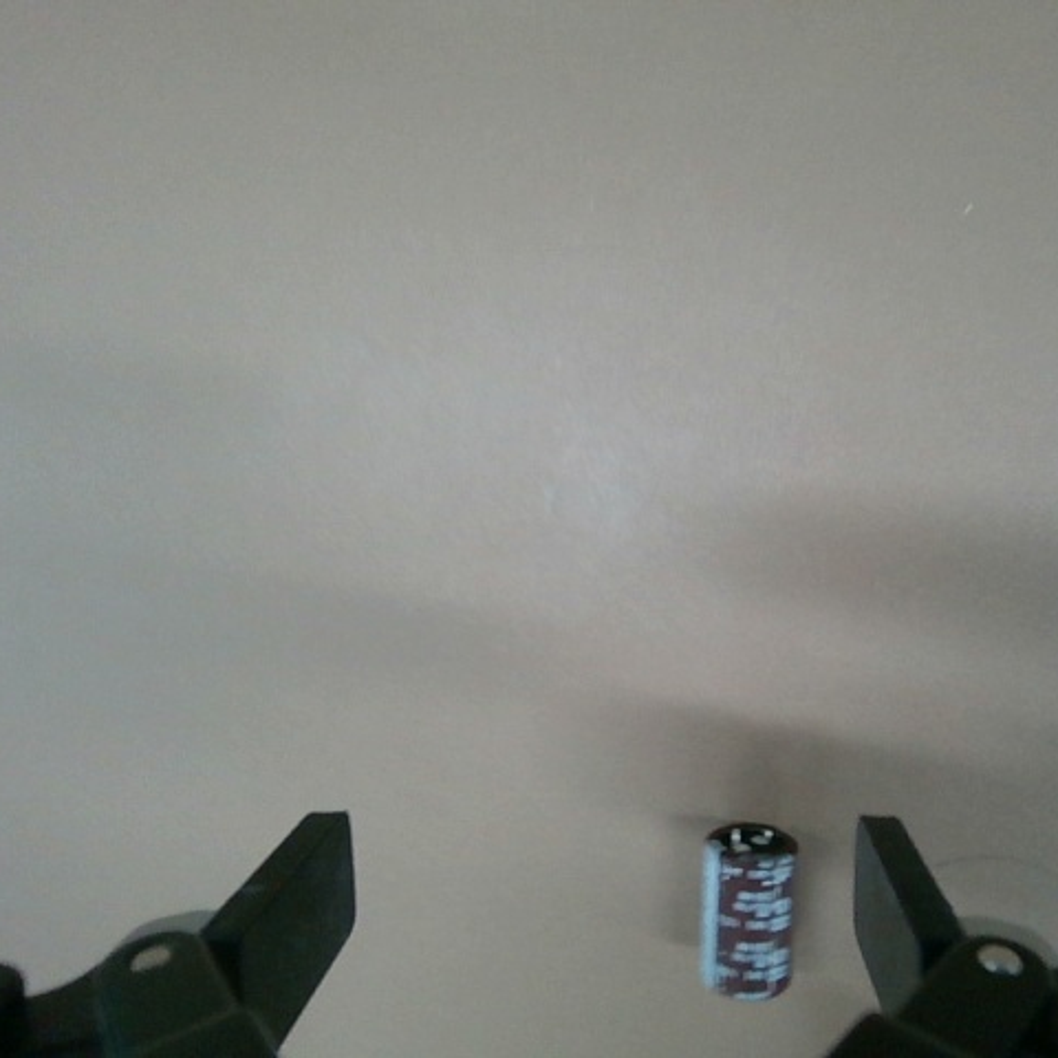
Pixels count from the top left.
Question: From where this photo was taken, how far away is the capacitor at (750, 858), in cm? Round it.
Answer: 27 cm

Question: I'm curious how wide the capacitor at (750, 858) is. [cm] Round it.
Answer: 3 cm

